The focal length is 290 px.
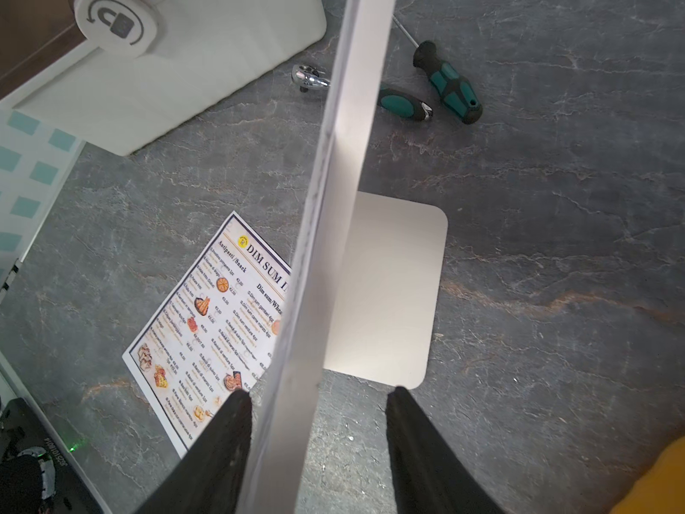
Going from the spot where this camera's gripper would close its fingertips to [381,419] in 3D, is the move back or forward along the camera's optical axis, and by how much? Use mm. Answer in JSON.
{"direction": "forward", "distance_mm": 163}

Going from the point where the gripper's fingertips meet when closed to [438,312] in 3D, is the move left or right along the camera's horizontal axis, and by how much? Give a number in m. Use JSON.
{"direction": "right", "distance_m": 0.091}

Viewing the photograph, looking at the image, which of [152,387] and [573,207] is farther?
[152,387]

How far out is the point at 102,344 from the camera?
33.4cm

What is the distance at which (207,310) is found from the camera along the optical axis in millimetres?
309

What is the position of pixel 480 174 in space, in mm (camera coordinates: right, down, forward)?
(124, -71, 271)

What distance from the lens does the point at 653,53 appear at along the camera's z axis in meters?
0.26

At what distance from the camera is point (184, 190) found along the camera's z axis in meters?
0.34

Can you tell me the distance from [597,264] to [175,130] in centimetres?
46.2

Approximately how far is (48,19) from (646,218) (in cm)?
49.2

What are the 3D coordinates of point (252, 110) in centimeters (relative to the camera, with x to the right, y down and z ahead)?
(-10.9, -16.4, 33.3)

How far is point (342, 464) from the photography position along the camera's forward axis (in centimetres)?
26.0

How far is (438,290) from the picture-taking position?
0.26m

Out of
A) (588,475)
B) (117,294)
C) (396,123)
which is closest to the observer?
(588,475)

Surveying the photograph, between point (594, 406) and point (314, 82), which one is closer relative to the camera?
point (594, 406)

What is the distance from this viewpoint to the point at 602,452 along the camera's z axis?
22.7cm

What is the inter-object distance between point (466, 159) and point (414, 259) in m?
0.10

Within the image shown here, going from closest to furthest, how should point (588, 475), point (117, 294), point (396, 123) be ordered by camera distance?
1. point (588, 475)
2. point (396, 123)
3. point (117, 294)

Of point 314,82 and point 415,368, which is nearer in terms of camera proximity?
point 415,368

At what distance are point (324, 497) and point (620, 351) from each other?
0.854ft

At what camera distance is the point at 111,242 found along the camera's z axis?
354 millimetres

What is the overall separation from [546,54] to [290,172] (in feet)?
0.85

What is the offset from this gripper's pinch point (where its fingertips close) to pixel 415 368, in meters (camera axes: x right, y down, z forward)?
(0.070, 0.041, 0.161)

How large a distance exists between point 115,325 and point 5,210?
0.29 metres

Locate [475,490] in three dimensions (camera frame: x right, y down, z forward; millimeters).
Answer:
(25, 40, 57)

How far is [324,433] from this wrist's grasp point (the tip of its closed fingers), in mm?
199

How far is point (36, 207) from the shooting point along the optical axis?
43.2 centimetres
